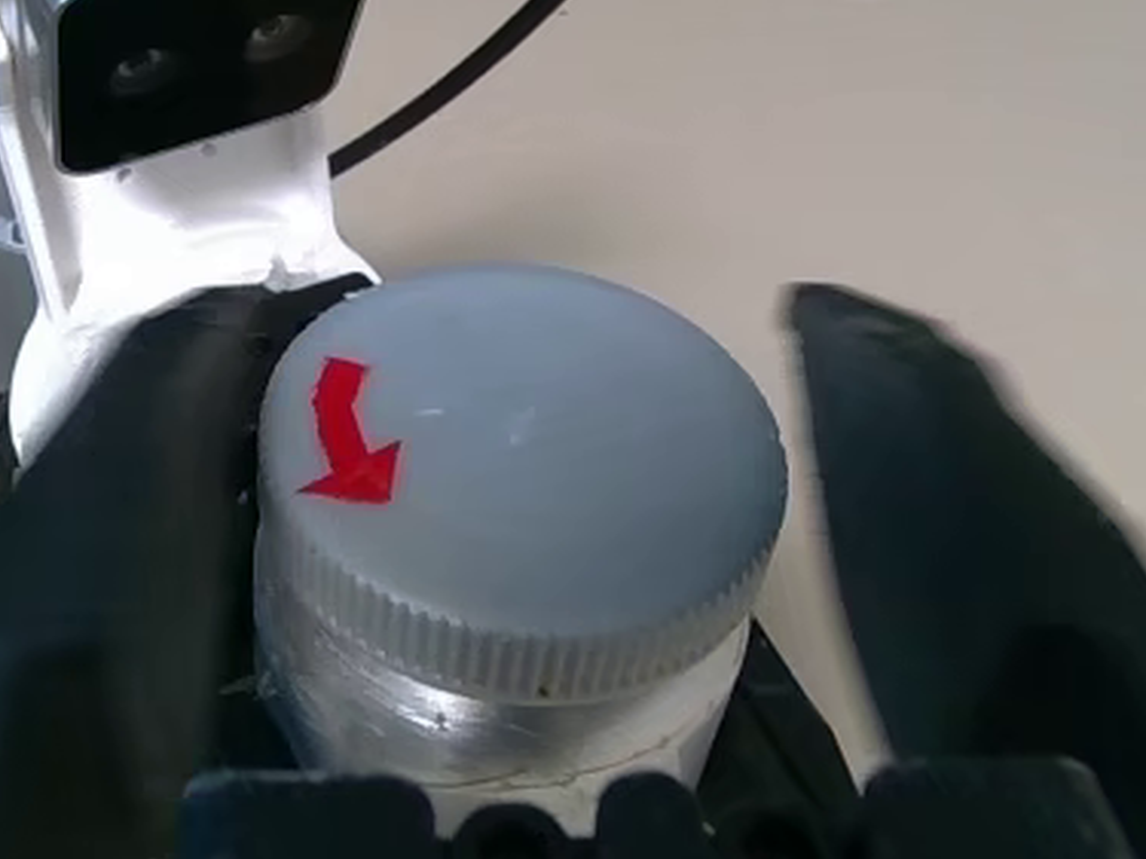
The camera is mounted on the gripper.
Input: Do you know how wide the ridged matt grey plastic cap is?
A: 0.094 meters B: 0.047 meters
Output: B
